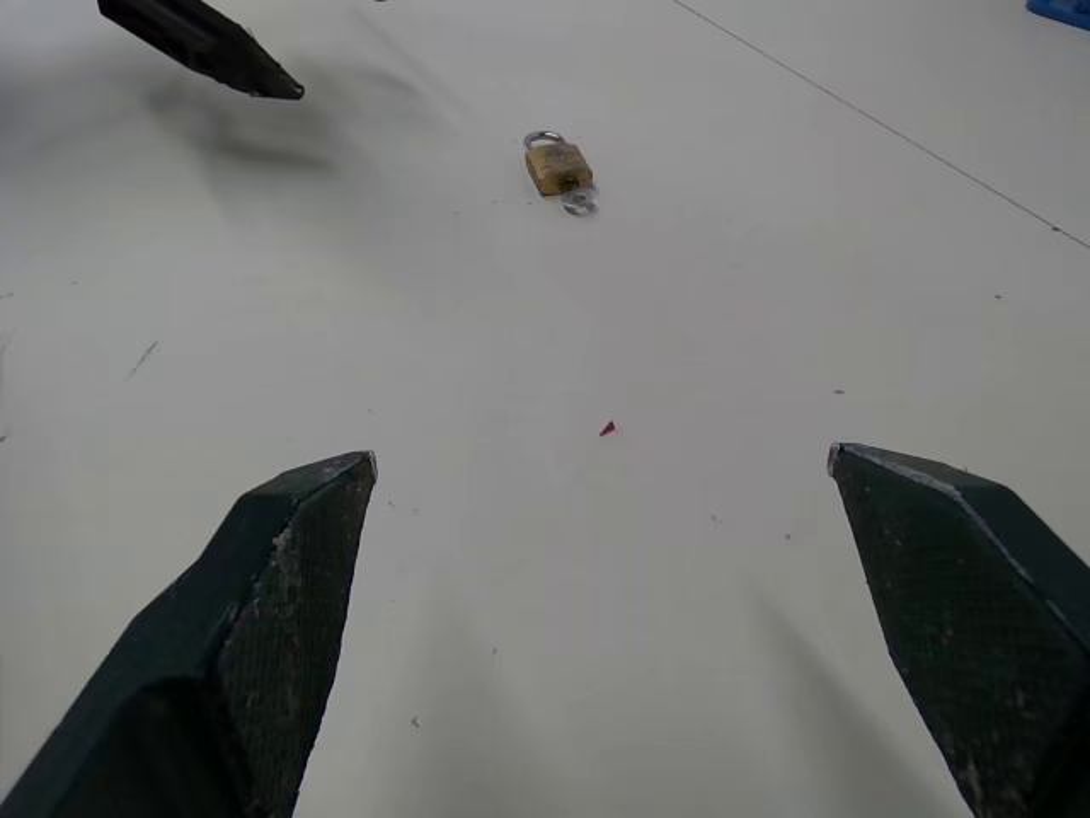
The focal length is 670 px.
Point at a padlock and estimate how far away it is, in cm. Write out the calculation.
Pixel: (557, 169)
Endpoints: (529, 167), (582, 154)
Apparent size = √((582 - 529)² + (167 - 154)²) = 55 px
Real size ≈ 2.3 cm
Distance from the camera = focal length × real size / apparent size = 670 × 2.3 / 55 = 28.0 cm
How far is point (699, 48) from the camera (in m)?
0.38
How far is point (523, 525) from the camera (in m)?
0.17
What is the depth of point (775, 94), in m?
0.35
